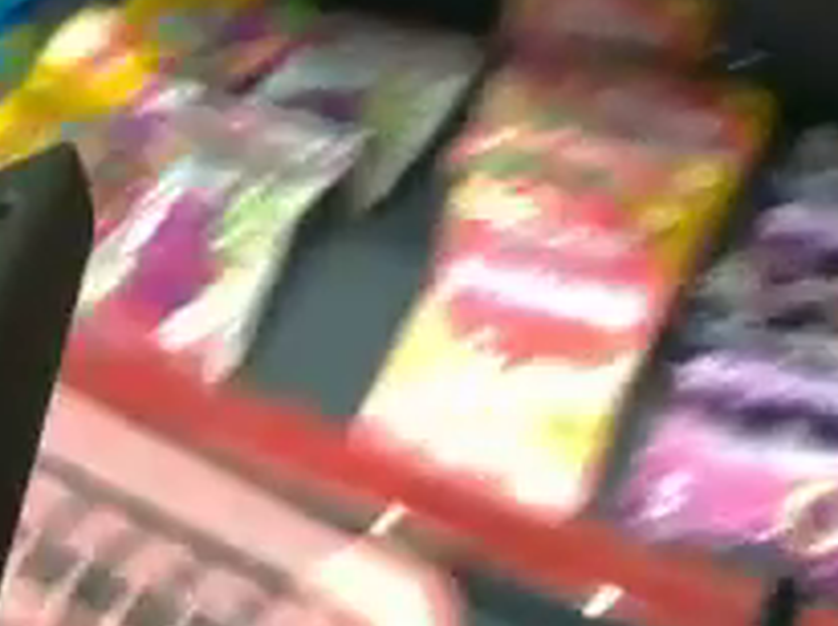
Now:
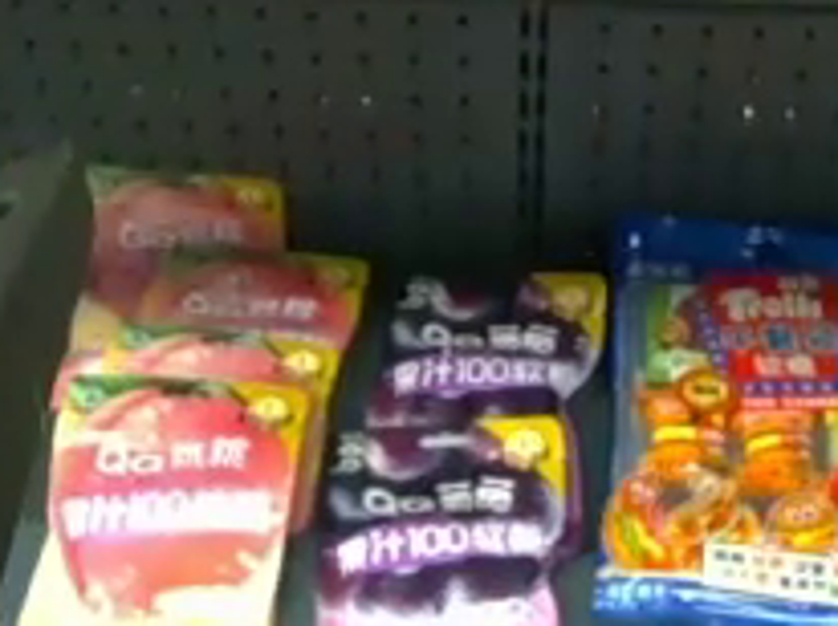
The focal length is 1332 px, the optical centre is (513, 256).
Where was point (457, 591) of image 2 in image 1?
[794, 433]
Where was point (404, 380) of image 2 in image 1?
[788, 221]
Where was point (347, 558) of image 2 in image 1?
[698, 375]
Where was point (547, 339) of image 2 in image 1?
out of view
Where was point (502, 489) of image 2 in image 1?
out of view
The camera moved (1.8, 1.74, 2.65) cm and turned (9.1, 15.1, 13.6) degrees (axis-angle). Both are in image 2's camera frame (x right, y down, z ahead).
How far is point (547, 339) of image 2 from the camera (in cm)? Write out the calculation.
Same point in image 1: out of view, so can't triangulate
Depth by eye ≈ 66.7 cm
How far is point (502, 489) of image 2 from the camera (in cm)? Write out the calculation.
Same point in image 1: out of view, so can't triangulate
Depth by eye ≈ 61.0 cm
